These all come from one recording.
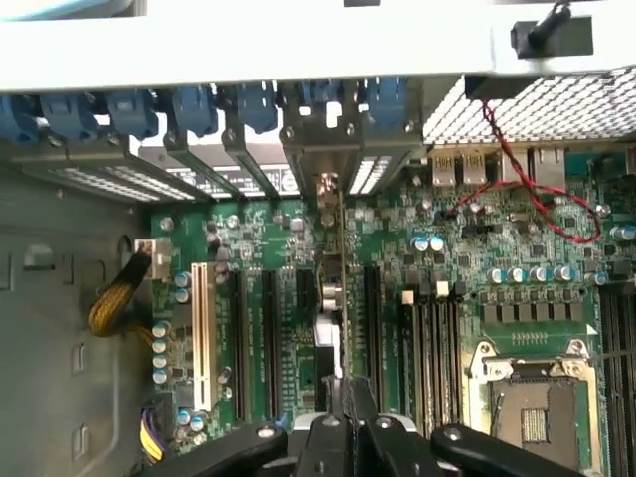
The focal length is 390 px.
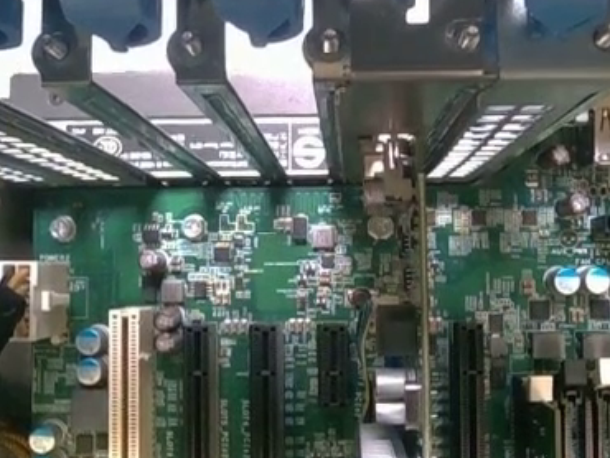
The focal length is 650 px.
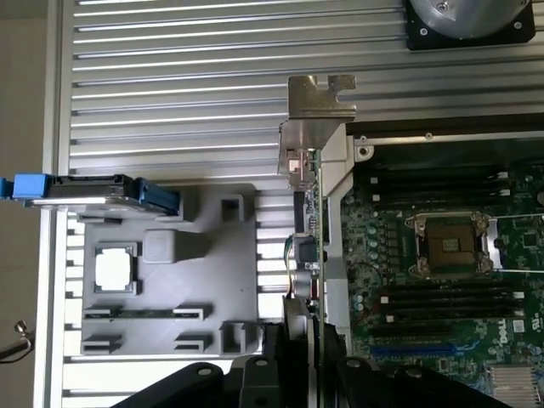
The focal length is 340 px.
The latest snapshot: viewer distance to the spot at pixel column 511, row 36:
42.8 centimeters
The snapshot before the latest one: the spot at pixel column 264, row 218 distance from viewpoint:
20.6 centimeters
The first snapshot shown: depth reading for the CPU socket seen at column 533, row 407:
23.4 centimeters
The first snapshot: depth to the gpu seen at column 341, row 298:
17.7 centimeters
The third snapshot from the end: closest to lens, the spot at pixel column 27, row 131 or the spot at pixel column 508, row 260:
The spot at pixel column 27, row 131
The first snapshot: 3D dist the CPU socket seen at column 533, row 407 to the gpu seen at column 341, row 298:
15.2 centimeters
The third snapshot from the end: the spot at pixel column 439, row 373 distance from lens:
23.4 centimeters
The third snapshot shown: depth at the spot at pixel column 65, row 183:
27.8 centimeters
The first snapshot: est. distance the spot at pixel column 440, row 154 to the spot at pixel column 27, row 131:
19.1 centimeters
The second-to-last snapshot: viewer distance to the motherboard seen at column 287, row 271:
20.5 centimeters
